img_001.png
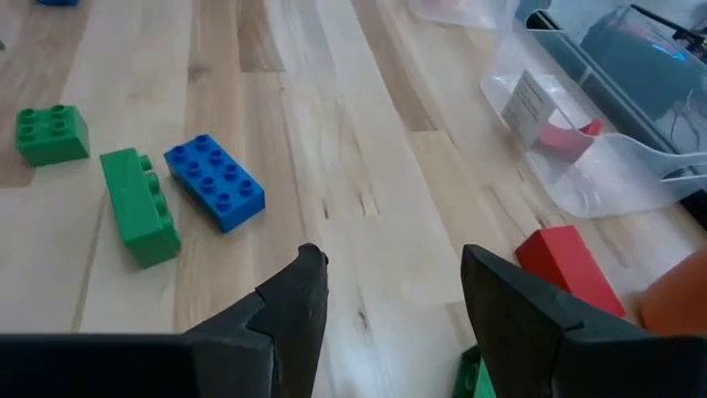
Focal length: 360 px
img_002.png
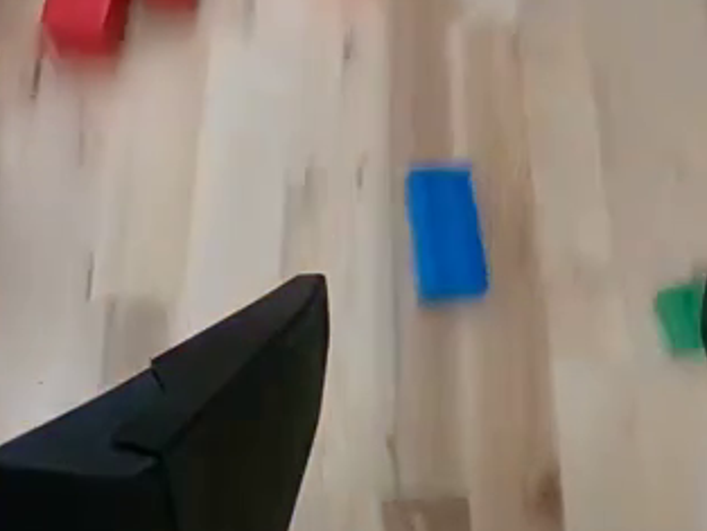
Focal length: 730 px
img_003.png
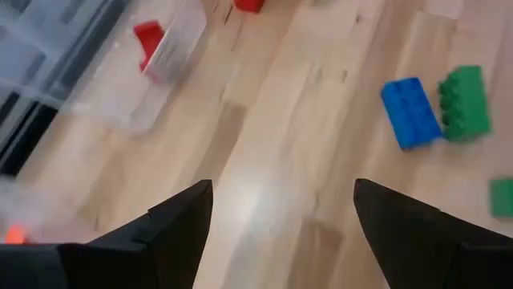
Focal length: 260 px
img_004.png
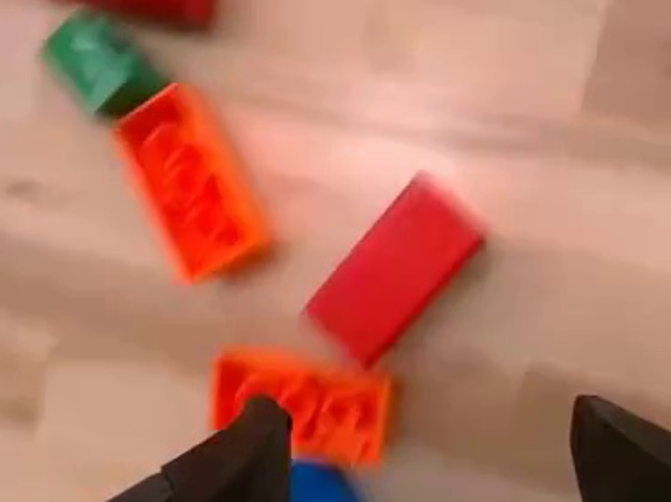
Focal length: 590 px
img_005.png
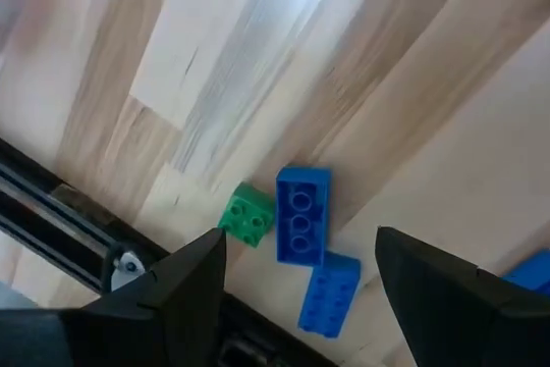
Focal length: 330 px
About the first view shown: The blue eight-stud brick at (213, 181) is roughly 34 millimeters across.
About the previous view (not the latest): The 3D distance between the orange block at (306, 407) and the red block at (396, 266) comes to 61 millimeters.
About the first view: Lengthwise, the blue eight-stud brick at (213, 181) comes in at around 65 millimeters.
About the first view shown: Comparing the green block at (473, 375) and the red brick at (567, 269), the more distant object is the red brick.
